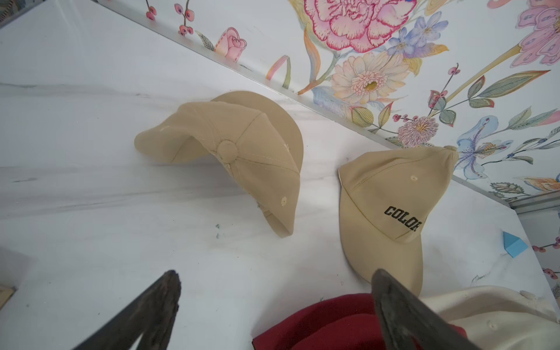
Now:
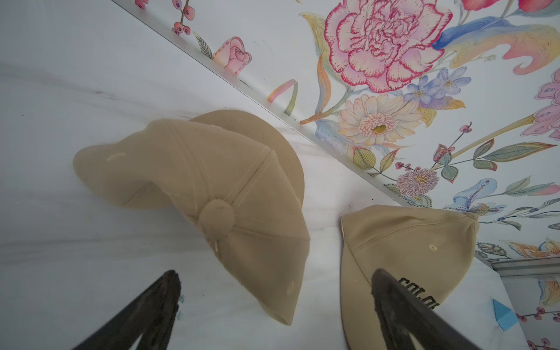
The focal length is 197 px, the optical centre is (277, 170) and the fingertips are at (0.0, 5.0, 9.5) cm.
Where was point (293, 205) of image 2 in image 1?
[280, 146]
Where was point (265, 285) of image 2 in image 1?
[265, 195]
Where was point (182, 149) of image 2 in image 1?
[202, 116]
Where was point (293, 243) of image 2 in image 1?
[281, 170]
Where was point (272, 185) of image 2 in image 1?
[261, 133]
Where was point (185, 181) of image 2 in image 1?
[206, 132]
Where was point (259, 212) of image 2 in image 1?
[254, 149]
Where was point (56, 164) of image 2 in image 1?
[122, 146]
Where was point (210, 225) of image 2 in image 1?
[223, 154]
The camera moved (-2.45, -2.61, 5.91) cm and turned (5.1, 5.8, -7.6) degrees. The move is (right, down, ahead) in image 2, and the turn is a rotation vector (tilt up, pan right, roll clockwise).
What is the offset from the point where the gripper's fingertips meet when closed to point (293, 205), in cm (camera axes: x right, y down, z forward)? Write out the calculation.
In image 1: (280, 146)
Lens distortion: small, but non-square pixels can throw off triangulation
Depth by eye ≈ 12.9 cm
Right of the camera = (x - centre x) × depth / focal length = (293 - 277) × 12.9 / 197 = 1.0 cm
Down from the camera = (y - centre y) × depth / focal length = (205 - 170) × 12.9 / 197 = 2.3 cm
Offset = (right, down, depth) - fingertips = (1.0, 2.3, 12.9) - (0.0, 5.0, 9.5) = (1.0, -2.7, 3.4) cm
Is that point where the fingertips would close? no
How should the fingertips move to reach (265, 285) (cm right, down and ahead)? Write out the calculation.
In image 1: (265, 195)
Lens distortion: small
With the camera's turn undone = (265, 195) rotated by (-5.1, -5.8, 7.6) degrees = (240, 210)
Shift in y = 210 - 285 = -75 px
Pixels from centre = 210 - 170 = 40 px
Depth = (focal length × move down - pixels from centre × move ahead) / shift = (197 × (-2.61) - 40 × 5.91) / (-75) = (-514.17 - 236.4) / (-75) = -750.57 / (-75) = 10.0 cm
Right of the camera ≈ -0.6 cm
Down from the camera ≈ 5.5 cm
Offset = (right, down, depth) - fingertips = (-0.6, 5.5, 10.0) - (0.0, 5.0, 9.5) = (-0.6, 0.5, 0.5) cm
Is that point where the fingertips would close? yes
